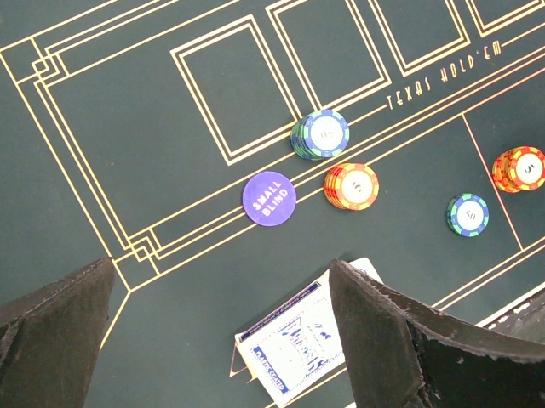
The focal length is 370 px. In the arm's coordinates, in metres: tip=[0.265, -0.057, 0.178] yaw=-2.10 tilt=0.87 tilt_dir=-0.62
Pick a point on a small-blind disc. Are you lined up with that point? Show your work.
Small-blind disc: at (268, 196)
Where the gripper would land if it went straight down: (207, 239)
Gap right in the image ≈ 0.052 m
Gap up in the image ≈ 0.037 m
Image right, in the arm's axes = (cos(yaw), sin(yaw)) = (cos(-2.10), sin(-2.10)) = (-0.505, -0.863)
Image up, in the arm's axes = (-sin(yaw), cos(yaw)) = (0.863, -0.505)
Move = gap right · image right + gap up · image up = 0.052 · (-0.505, -0.863) + 0.037 · (0.863, -0.505) = (0.006, -0.064) m
Goal = tip + move = (0.265, -0.057) + (0.006, -0.064) = (0.271, -0.121) m
Distance to move = √(0.006² + (-0.064)²) = 0.064 m
Lined up (within 0.02 m)? 0.064 ≥ 0.02, so no
